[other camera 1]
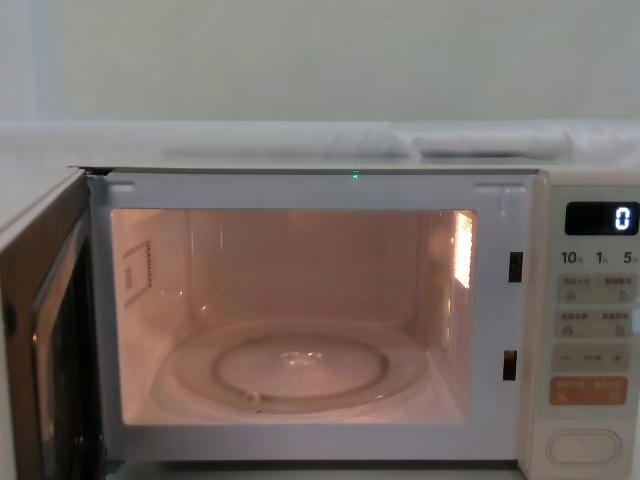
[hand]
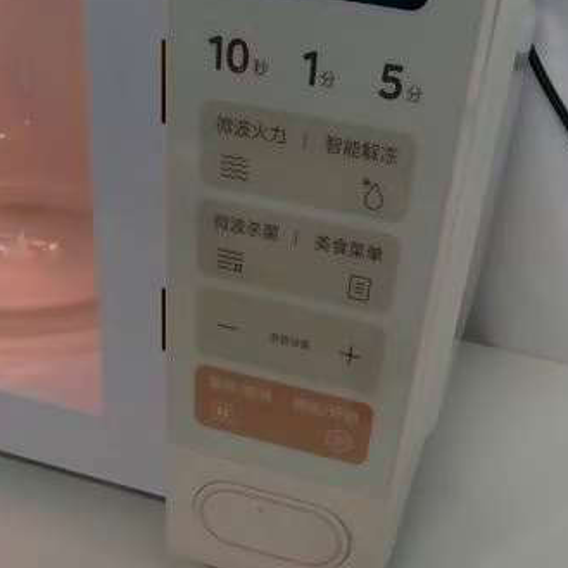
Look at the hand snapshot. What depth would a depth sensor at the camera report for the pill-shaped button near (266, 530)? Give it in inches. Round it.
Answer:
about 10in
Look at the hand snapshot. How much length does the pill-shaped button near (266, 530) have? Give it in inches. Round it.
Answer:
about 2in
